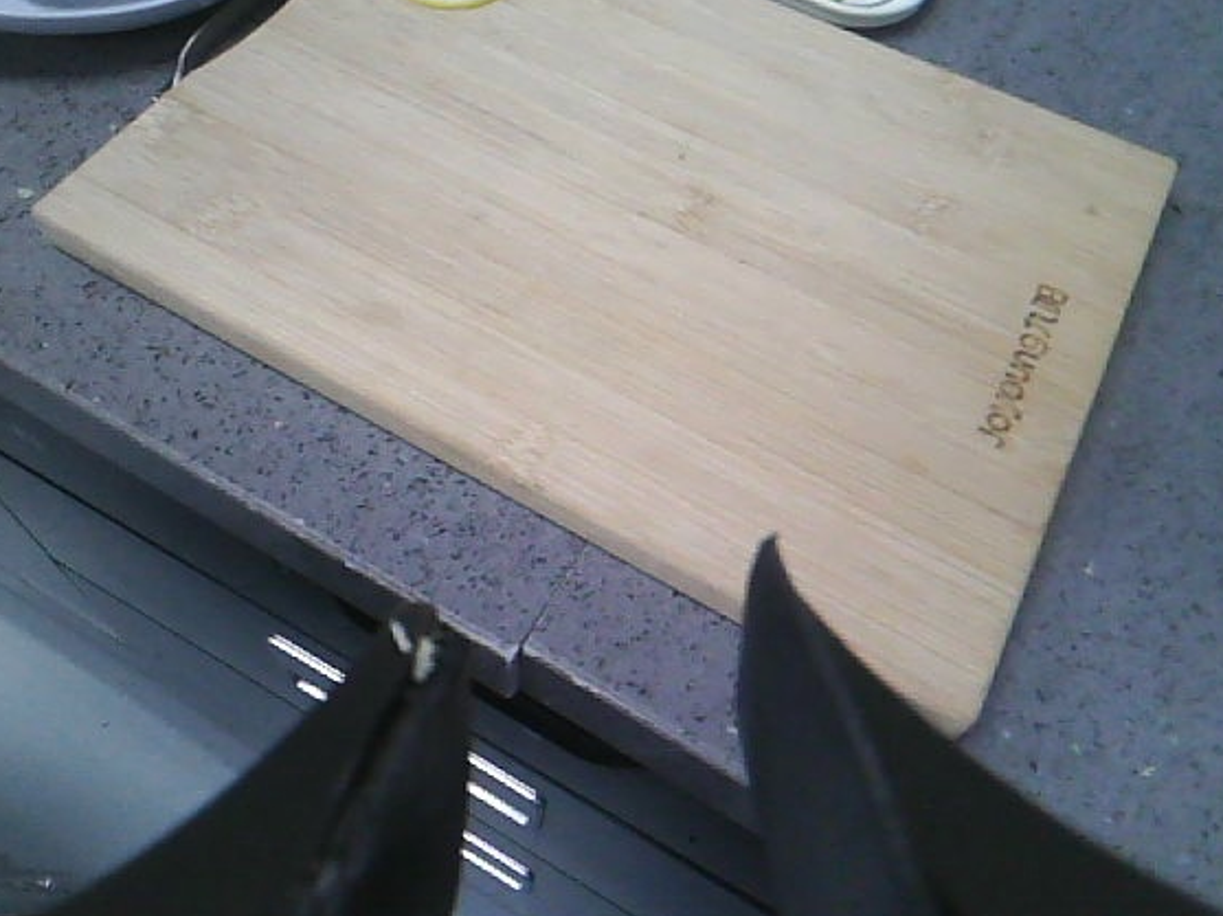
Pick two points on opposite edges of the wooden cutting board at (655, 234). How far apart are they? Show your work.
True size: about 32.1 cm
Edge pixels: (263, 29), (1071, 452)
Size in pixels = sqrt((1071 - 263)^2 + (452 - 29)^2) = 912 px
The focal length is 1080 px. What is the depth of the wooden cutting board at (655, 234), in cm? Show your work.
Depth = focal length * true size / size in pixels = 1080 * 32.1 / 912 = 38.0 cm
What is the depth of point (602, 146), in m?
0.391
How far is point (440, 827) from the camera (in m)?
0.091
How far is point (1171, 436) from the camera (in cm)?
35.6
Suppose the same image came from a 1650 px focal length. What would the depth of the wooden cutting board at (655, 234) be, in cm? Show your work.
Depth = focal length * true size / size in pixels = 1650 * 32.1 / 912 = 58.1 cm
